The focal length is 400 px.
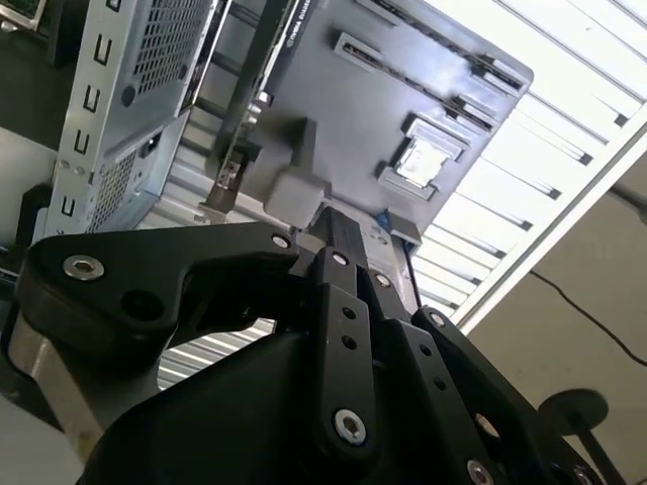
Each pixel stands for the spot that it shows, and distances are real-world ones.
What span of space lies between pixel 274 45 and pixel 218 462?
0.800ft

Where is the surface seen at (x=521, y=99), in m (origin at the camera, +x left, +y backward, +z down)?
(-0.167, -0.333, -0.120)

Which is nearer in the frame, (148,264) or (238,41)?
(148,264)

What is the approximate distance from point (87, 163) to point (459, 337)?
0.595 feet

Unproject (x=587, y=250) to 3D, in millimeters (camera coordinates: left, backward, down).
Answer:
(-857, -1280, 27)

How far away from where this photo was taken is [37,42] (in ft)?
0.94

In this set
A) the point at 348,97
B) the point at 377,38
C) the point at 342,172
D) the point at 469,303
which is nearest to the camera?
the point at 377,38

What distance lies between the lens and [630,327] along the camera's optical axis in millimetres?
1517

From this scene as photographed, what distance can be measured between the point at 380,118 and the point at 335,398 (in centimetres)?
30.6

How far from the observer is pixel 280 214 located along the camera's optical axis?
0.23 meters

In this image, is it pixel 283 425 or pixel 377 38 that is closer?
pixel 283 425

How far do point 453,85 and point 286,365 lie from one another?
1.014 feet

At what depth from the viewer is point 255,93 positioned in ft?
0.86

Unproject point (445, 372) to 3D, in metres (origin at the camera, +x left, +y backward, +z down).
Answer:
(-0.027, -0.088, 0.029)

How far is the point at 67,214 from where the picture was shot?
0.669 feet

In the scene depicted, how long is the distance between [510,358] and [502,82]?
158.2cm

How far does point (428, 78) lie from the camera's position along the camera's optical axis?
0.32m

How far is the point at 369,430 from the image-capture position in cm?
6.3

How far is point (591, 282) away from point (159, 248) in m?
1.62

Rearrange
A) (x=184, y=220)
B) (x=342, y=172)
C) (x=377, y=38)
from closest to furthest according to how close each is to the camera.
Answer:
(x=377, y=38)
(x=342, y=172)
(x=184, y=220)

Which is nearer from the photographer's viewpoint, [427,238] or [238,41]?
[238,41]

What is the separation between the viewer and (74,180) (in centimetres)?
19.4

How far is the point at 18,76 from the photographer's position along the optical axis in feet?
0.79
